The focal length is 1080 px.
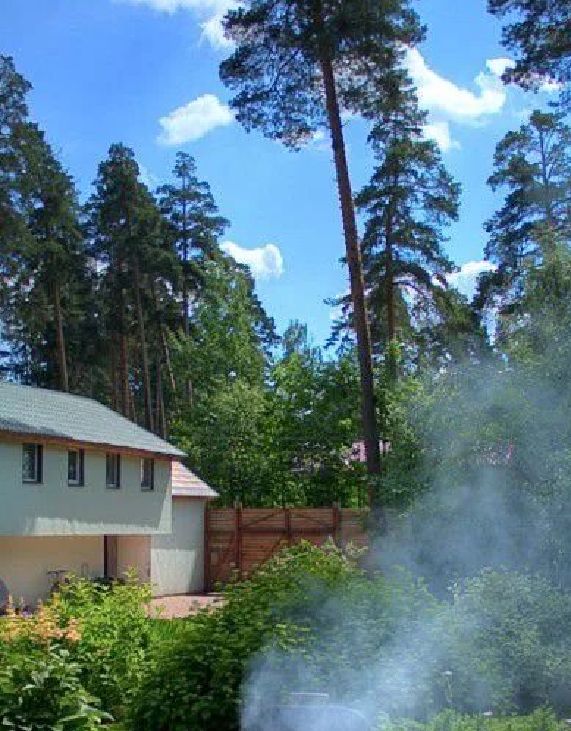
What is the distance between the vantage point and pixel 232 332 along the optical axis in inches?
1545

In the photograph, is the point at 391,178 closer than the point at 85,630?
No

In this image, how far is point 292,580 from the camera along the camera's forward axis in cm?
1050

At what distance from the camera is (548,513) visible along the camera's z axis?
517 inches

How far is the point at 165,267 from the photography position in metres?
45.9

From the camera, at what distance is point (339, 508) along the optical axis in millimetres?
29037

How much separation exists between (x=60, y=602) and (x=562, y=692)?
20.3 ft

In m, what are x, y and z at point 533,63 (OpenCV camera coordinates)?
(3.67, -4.46, 15.99)

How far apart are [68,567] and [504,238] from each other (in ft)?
55.7

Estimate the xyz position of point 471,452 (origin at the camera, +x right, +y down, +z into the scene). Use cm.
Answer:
(292, 137, 1686)

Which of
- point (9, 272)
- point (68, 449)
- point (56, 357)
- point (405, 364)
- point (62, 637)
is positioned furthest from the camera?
point (56, 357)

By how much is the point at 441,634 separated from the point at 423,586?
1102mm

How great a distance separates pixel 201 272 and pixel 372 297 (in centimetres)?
1176

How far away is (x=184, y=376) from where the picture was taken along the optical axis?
42445 millimetres

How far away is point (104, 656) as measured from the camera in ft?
36.3

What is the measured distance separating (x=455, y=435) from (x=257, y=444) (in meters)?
17.6

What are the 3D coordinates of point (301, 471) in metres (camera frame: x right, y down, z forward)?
(0.51, 3.30, 33.57)

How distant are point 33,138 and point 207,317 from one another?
906 cm

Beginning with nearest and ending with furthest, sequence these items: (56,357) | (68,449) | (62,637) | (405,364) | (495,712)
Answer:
1. (495,712)
2. (62,637)
3. (68,449)
4. (405,364)
5. (56,357)

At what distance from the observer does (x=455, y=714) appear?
330 inches

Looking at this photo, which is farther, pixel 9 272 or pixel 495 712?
pixel 9 272

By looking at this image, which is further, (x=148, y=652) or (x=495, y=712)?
(x=148, y=652)

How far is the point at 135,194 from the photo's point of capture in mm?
45215
